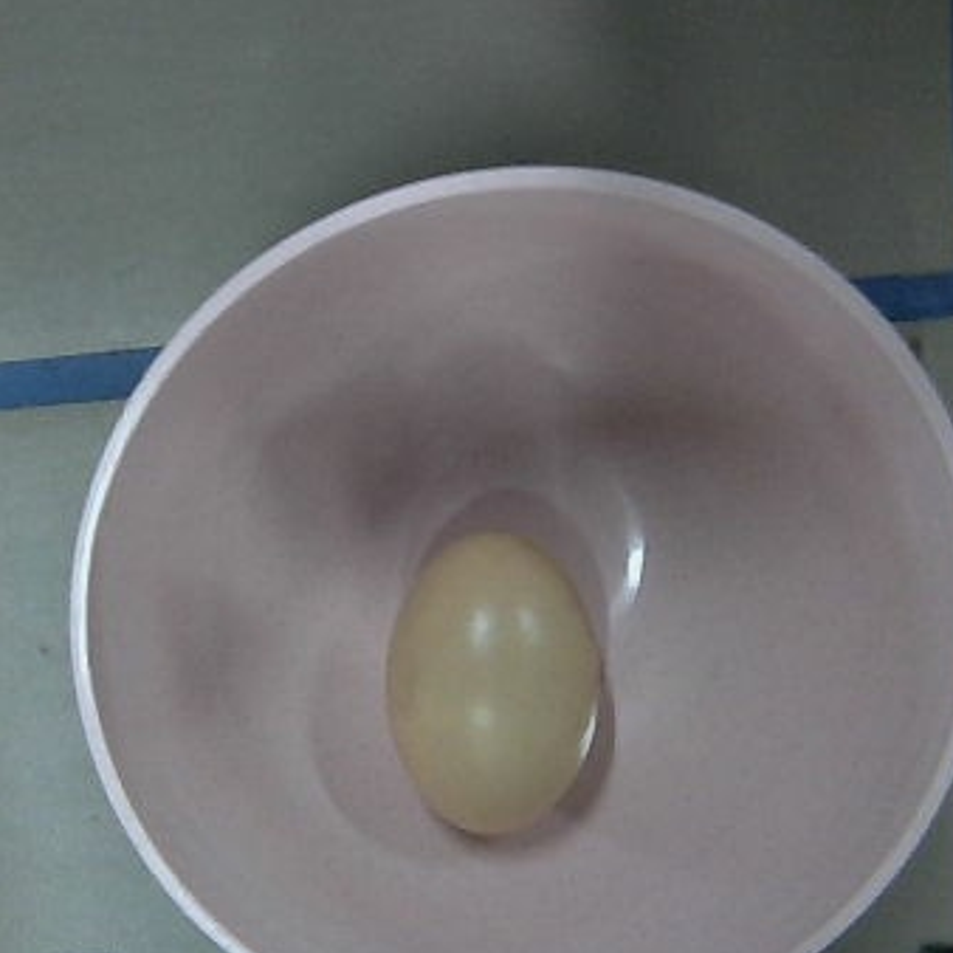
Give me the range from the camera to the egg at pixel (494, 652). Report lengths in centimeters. 24.8 cm
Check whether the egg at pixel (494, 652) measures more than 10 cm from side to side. No
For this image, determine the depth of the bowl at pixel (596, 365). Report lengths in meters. 0.262 m
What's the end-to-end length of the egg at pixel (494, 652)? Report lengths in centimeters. 5.8 cm
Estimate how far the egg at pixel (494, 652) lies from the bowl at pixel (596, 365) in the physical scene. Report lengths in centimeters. 6.2 cm
